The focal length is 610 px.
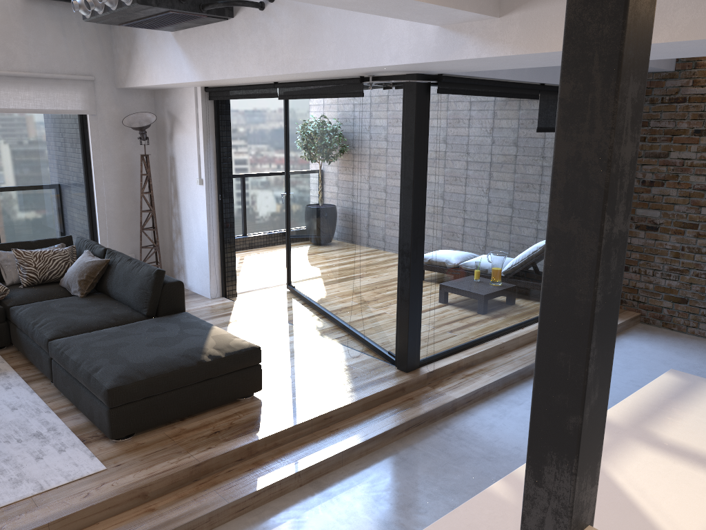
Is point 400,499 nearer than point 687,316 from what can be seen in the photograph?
Yes

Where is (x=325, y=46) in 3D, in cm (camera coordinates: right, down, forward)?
(-17, -140, 375)

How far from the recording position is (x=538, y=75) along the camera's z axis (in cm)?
459

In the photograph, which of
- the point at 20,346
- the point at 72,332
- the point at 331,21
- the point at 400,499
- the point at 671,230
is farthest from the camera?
the point at 671,230

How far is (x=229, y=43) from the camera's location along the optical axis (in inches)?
178

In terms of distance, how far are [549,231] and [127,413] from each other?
2940mm

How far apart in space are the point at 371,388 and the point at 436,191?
1.44 m

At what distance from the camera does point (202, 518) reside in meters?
2.94

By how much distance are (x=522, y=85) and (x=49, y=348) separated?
12.4ft

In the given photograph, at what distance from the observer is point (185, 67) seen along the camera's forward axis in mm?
5051

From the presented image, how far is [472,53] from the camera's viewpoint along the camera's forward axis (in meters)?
2.99

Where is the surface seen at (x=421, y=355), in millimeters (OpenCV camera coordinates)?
(509, 603, 4534)

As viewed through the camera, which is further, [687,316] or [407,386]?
[687,316]

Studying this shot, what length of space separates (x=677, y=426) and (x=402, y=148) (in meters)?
2.52

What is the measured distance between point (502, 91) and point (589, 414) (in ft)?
12.4

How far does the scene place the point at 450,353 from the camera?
4.74 meters

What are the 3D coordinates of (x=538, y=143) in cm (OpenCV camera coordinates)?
(153, -109, 507)

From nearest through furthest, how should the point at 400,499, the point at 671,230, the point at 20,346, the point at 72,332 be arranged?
the point at 400,499
the point at 72,332
the point at 20,346
the point at 671,230

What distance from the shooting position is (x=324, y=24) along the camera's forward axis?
3732 mm

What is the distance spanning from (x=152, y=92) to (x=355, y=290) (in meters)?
3.20

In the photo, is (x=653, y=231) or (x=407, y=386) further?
(x=653, y=231)

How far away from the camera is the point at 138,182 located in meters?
6.46

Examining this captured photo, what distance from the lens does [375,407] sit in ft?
13.4
